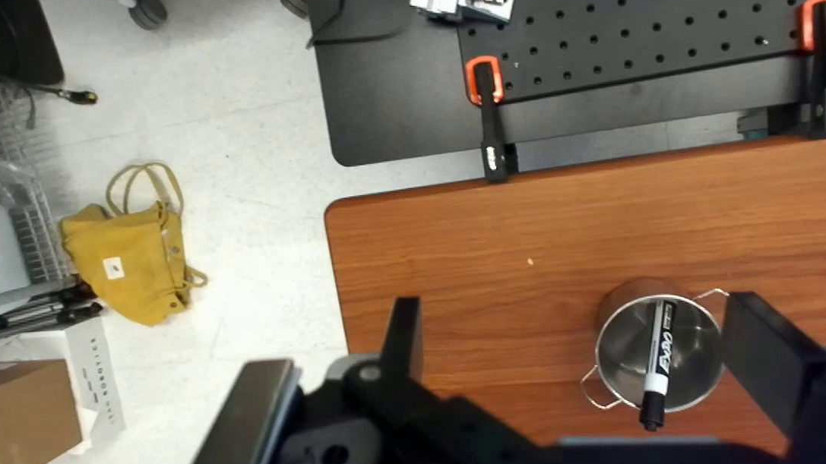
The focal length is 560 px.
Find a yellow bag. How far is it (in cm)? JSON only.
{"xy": [129, 260], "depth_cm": 142.3}
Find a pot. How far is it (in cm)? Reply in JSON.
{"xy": [694, 364], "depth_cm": 46.9}
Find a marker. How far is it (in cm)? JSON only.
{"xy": [659, 348], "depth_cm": 46.3}
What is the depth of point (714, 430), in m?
0.509
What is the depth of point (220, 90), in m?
1.387
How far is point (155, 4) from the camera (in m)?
1.354
